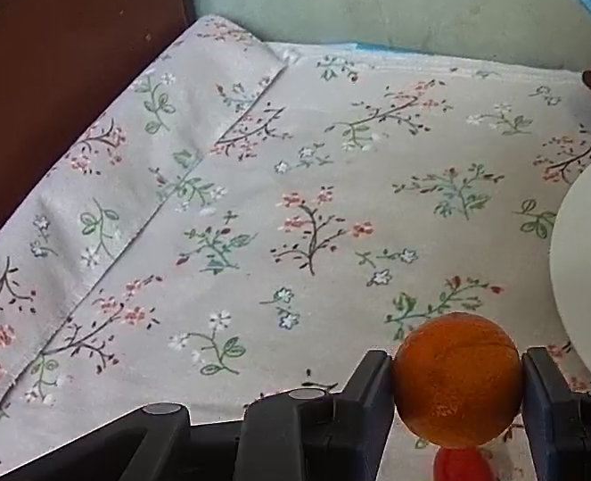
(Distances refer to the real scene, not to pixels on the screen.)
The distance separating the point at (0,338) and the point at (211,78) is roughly 216 mm.
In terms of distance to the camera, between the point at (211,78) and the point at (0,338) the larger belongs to the point at (211,78).
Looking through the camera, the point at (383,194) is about 348 mm away.
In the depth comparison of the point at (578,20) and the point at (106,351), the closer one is the point at (106,351).
